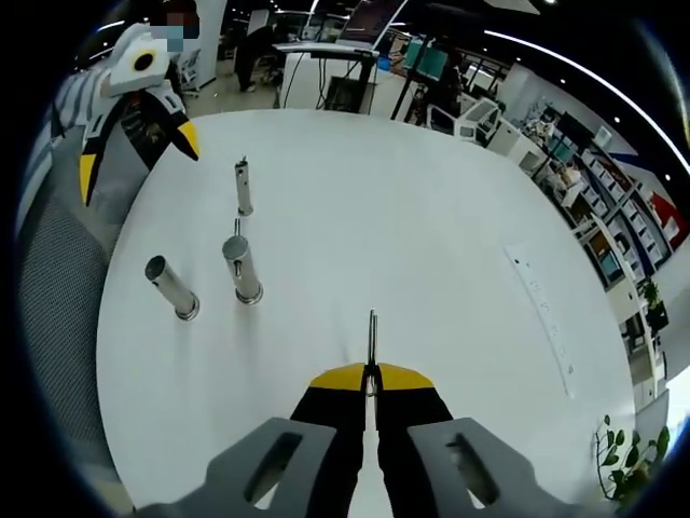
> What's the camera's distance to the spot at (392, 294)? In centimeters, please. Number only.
22.1
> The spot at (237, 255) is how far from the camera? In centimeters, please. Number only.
12.9
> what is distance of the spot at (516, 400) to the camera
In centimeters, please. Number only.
17.9
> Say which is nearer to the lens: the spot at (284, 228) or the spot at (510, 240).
spot at (284, 228)
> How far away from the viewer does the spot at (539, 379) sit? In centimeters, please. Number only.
20.1
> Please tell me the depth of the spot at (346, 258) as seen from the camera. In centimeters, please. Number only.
23.0
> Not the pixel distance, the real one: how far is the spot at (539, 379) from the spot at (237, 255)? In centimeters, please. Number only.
35.7
